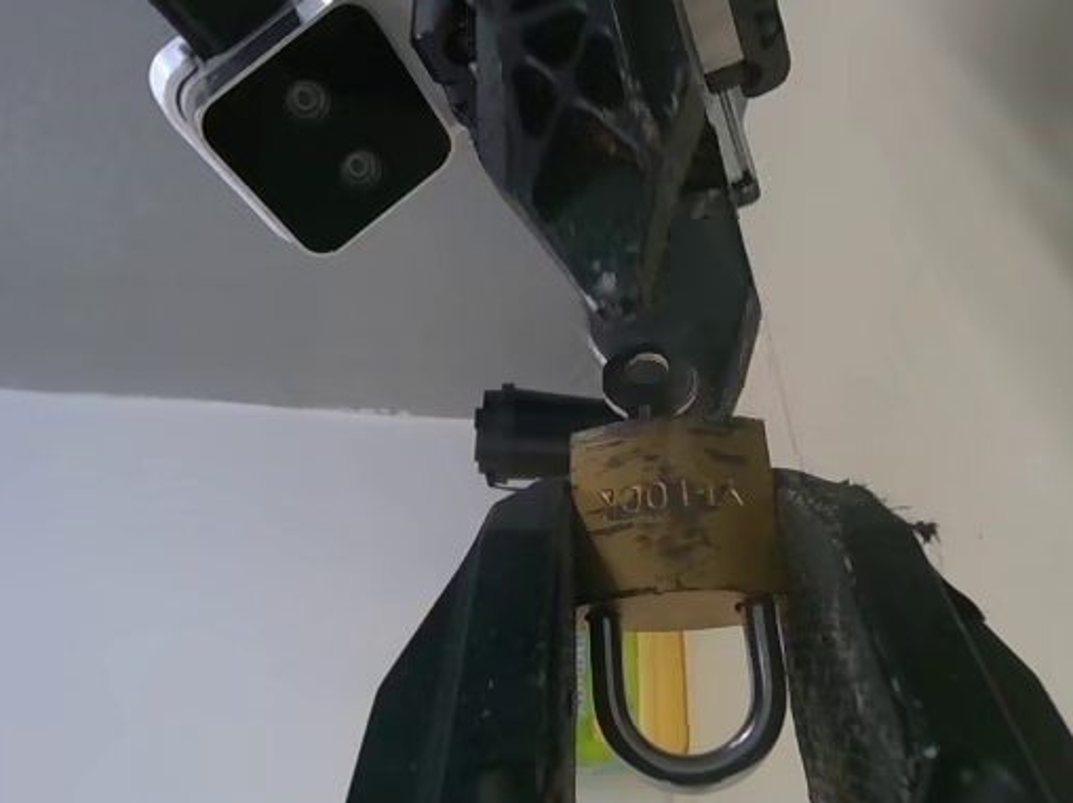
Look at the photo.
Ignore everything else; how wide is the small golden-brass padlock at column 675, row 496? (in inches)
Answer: 0.8 in
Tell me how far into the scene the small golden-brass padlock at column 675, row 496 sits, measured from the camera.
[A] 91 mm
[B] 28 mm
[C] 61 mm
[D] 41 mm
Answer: A
